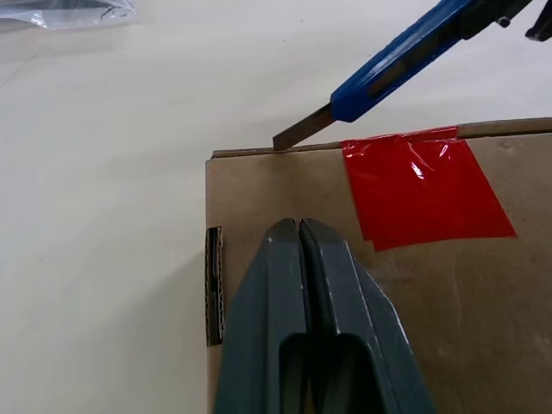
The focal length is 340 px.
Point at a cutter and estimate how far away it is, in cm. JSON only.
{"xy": [414, 47], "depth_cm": 10.0}
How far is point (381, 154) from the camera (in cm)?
12.4
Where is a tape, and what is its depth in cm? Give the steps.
Pixel: (423, 185)
Edge pixels: (353, 198), (487, 181)
Span in pixels = sqrt((487 - 353)^2 + (198 - 181)^2) = 135 px
Physical span ≈ 4.6 cm
Distance from the camera = focal length * physical span / span in pixels = 340 * 4.6 / 135 = 11.6 cm
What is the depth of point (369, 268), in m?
0.101
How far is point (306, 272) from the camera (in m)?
0.074
